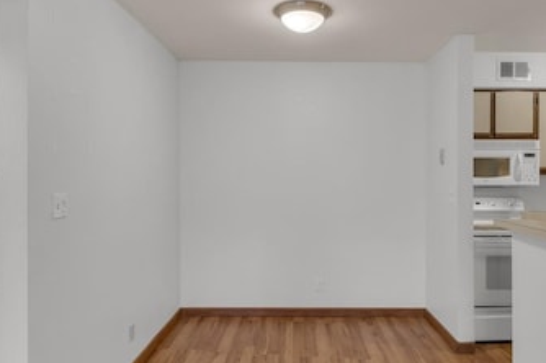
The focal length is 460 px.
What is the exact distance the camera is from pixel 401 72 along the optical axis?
4.58 m

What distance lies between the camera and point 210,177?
4692 mm

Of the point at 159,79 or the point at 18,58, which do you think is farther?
the point at 159,79

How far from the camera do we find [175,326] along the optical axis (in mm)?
4433

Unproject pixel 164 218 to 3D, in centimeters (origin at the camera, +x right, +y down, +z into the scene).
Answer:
(-95, 32, 414)

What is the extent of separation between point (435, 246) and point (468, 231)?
633 mm

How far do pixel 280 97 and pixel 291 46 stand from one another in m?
0.67

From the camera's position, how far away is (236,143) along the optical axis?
184 inches

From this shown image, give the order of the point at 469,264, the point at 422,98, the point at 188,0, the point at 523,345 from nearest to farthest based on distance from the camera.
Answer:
1. the point at 523,345
2. the point at 188,0
3. the point at 469,264
4. the point at 422,98

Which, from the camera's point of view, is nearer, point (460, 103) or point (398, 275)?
point (460, 103)

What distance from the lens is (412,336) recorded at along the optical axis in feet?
13.3

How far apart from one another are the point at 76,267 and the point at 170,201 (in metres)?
1.88

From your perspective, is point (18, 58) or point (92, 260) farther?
point (92, 260)

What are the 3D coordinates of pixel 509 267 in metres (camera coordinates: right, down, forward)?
(2.06, 0.74, 3.83)

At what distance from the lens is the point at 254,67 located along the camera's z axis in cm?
465

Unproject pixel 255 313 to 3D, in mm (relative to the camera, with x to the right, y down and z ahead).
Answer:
(-157, 1331, 4670)

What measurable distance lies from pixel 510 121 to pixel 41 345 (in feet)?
13.4

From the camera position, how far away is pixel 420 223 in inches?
180

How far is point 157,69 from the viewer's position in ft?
13.0

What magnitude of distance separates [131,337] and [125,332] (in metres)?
0.14

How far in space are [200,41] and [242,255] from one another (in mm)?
2112

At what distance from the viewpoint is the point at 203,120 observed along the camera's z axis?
184 inches

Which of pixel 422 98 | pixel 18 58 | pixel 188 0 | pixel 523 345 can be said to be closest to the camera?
pixel 18 58
